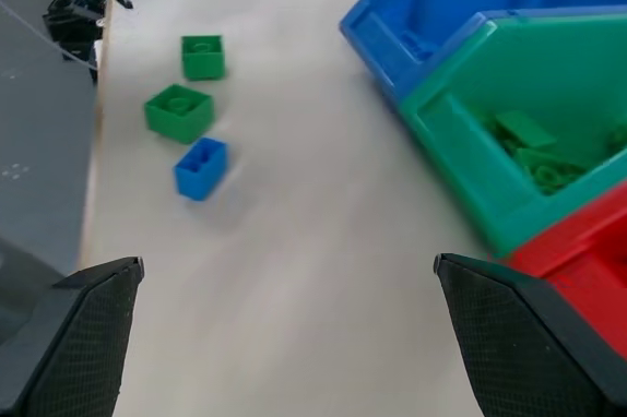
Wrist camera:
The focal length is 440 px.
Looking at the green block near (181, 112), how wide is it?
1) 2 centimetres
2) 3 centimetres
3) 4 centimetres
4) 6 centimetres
3)

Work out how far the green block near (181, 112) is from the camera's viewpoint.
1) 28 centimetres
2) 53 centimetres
1)

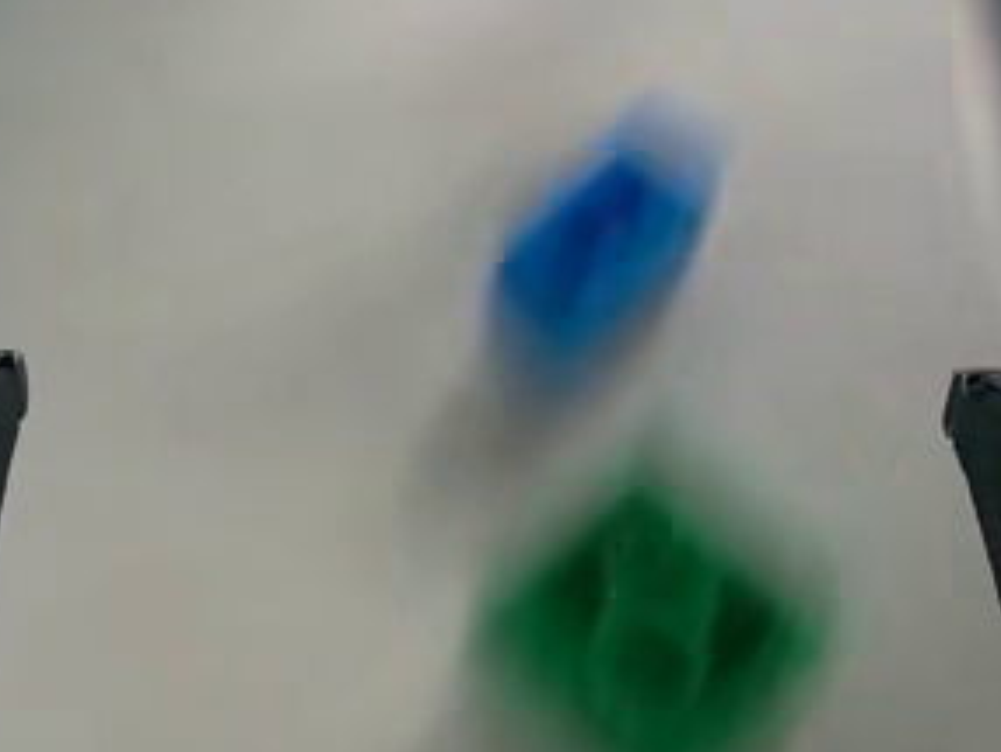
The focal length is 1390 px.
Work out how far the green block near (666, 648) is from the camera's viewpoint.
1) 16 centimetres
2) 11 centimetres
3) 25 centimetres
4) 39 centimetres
1)

